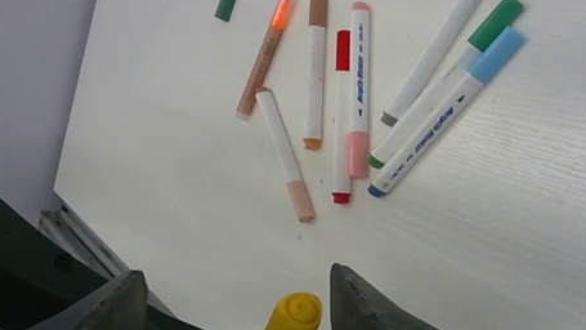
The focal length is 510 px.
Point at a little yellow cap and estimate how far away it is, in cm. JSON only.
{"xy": [294, 324], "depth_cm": 13.2}
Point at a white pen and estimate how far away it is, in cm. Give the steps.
Location: (508, 41)
Edges: (371, 194), (517, 32)
Size in pixels = √((517 - 371)² + (194 - 32)²) = 218 px
True size ≈ 12.1 cm
Distance from the camera = focal length · true size / size in pixels = 510 · 12.1 / 218 = 28.3 cm
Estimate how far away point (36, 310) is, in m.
0.170
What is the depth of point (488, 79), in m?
0.280
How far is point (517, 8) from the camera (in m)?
0.269
